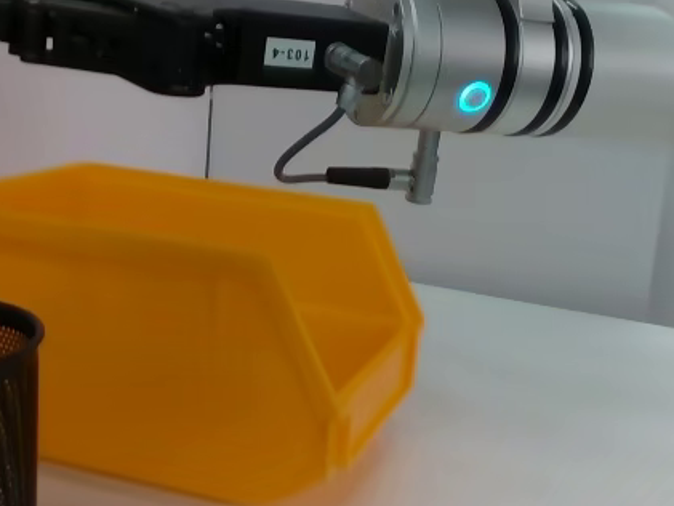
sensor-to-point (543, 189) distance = 80.9 centimeters
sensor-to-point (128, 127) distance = 76.1 centimeters
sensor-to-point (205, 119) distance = 88.5 centimeters
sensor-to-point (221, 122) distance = 88.7 centimeters
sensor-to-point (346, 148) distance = 85.6 centimeters
